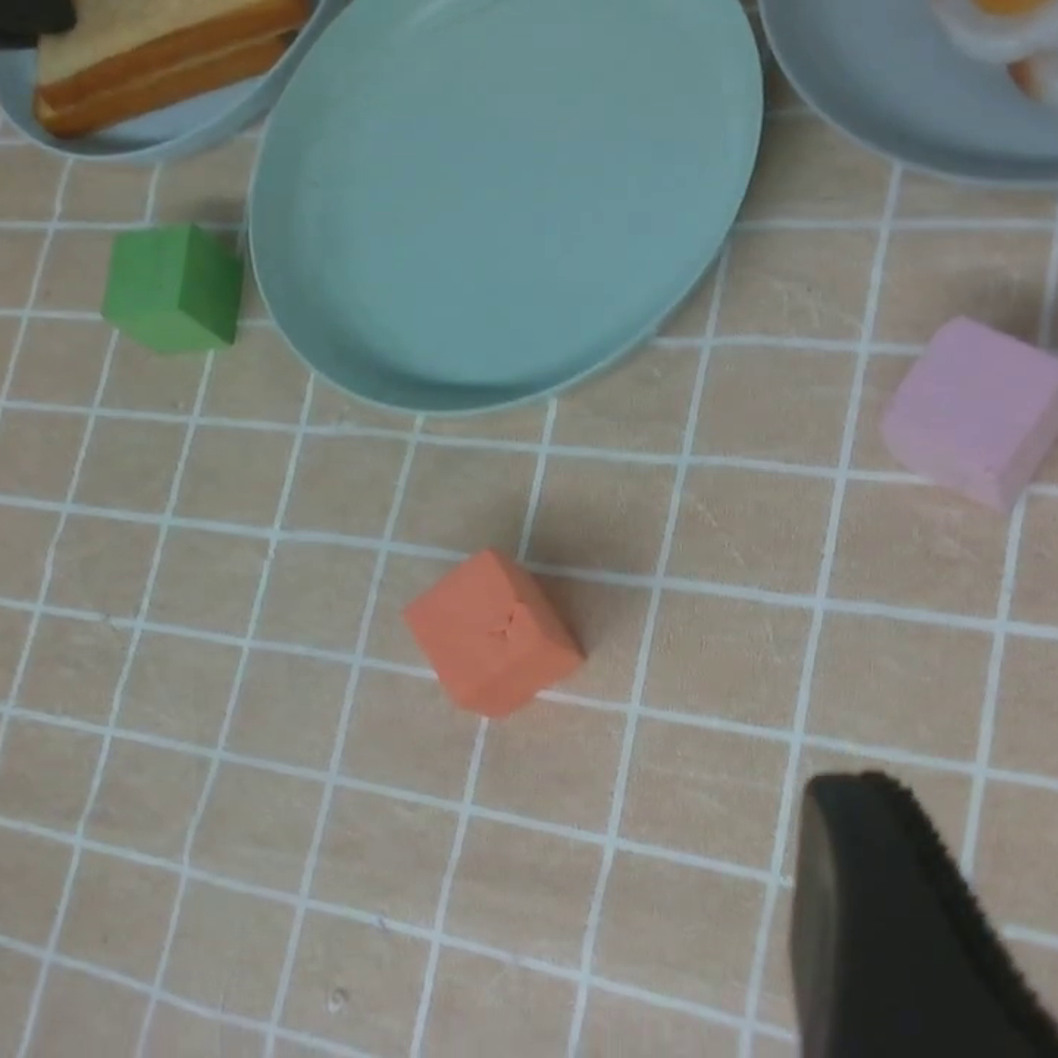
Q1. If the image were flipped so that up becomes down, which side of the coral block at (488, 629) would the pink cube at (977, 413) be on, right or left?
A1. right

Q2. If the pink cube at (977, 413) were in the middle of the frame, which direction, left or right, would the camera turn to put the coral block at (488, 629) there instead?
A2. left

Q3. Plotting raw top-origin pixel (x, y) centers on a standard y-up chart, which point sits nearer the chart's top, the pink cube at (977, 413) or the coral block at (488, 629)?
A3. the coral block

